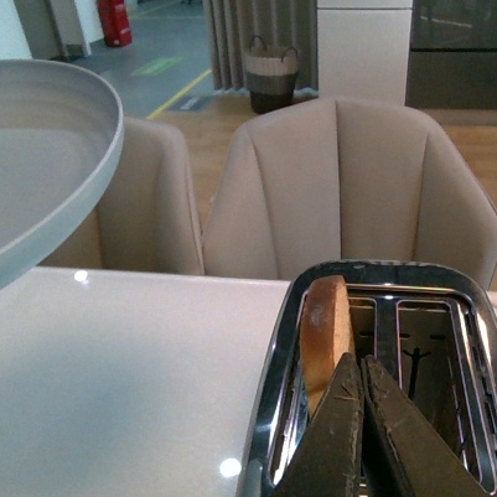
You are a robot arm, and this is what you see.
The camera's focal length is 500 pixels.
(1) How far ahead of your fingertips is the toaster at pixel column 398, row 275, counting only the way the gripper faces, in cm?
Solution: Along where the gripper points, the separation between its tips and the toaster at pixel column 398, row 275 is 24.7 centimetres.
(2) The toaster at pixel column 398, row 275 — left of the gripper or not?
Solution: no
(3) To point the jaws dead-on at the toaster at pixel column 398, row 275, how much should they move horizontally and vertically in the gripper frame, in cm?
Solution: In the gripper's own frame, pointing the fingers straight at the toaster at pixel column 398, row 275 calls for a shift of 5.4 centimetres right and 13.0 centimetres down.
